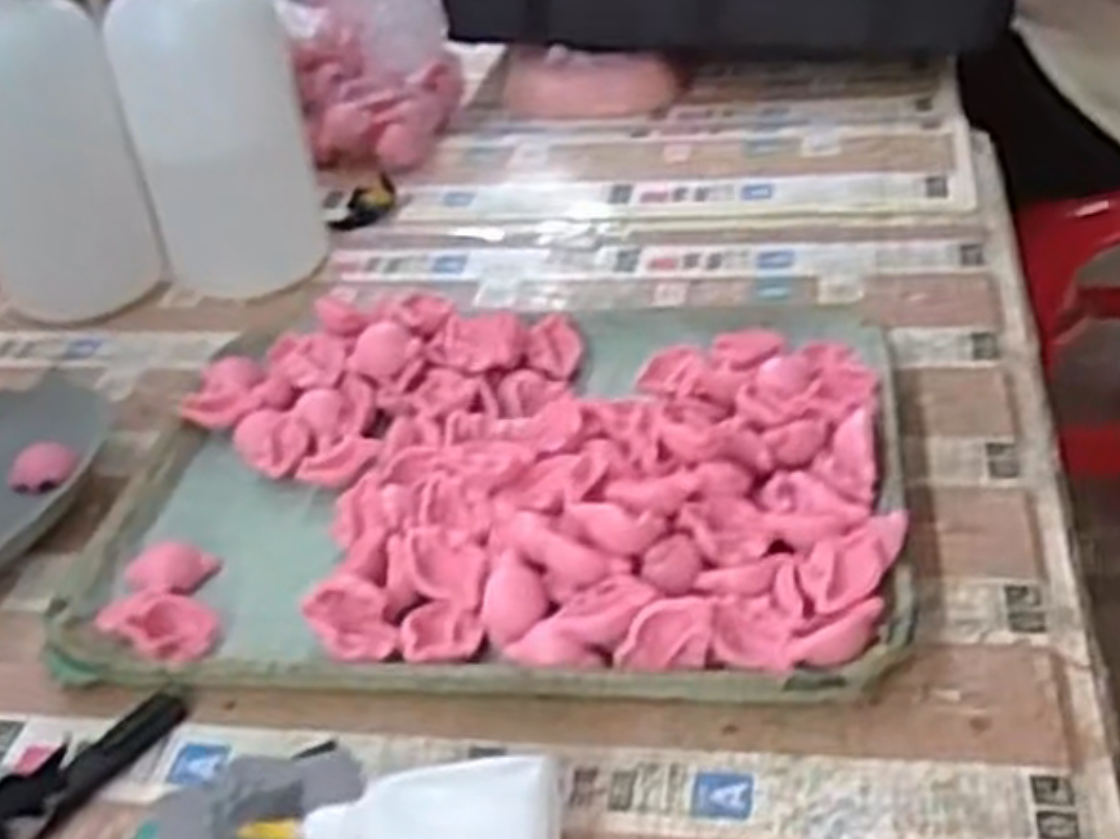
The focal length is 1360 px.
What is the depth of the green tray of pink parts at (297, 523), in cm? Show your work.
Edges: (66, 572), (912, 572)
Actual span ≈ 36.6 cm
Span in pixels = 912 - 66 = 846 px
Distance from the camera = focal length * actual span / span in pixels = 1360 * 36.6 / 846 = 58.8 cm
